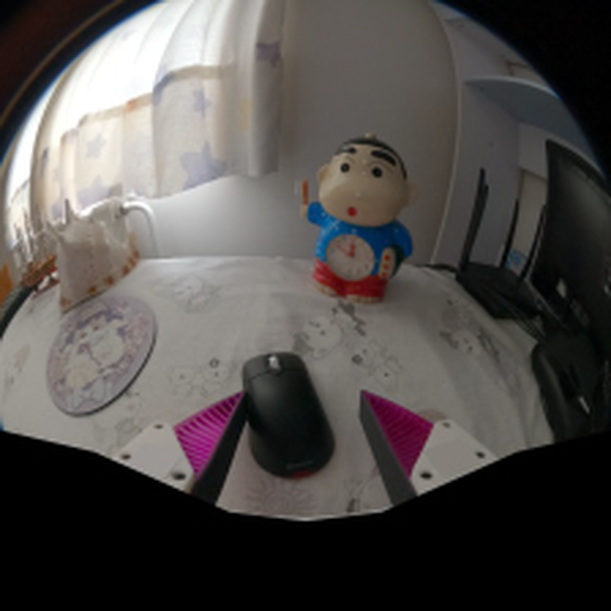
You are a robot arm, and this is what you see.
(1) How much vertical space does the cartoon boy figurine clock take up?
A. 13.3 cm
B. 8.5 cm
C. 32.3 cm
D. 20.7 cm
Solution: D. 20.7 cm
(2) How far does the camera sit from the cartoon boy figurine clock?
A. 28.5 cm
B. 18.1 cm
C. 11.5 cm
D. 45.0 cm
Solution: A. 28.5 cm
